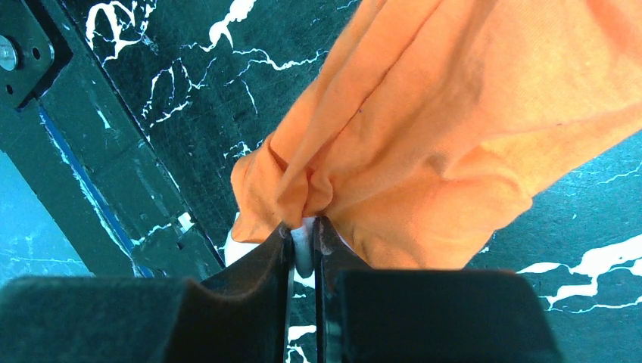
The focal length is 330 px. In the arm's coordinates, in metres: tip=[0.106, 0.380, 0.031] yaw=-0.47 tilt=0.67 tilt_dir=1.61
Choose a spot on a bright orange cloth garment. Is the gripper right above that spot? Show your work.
Bright orange cloth garment: at (471, 94)
Where the gripper would land: (317, 210)
Offset right in the picture ≈ 0.062 m
Offset up in the picture ≈ 0.057 m
Picture right, in the arm's axes = (cos(yaw), sin(yaw)) = (cos(-0.47), sin(-0.47)) = (0.892, -0.453)
Picture up, in the arm's axes = (-sin(yaw), cos(yaw)) = (0.453, 0.892)
Move = offset right × picture right + offset up × picture up = 0.062 × (0.892, -0.453) + 0.057 × (0.453, 0.892) = (0.081, 0.023) m
New position = tip + move = (0.106, 0.380) + (0.081, 0.023) = (0.187, 0.403) m
Distance to move = √(0.081² + 0.023²) = 0.084 m
Lined up (within 0.02 m)? 0.084 ≥ 0.02, so no
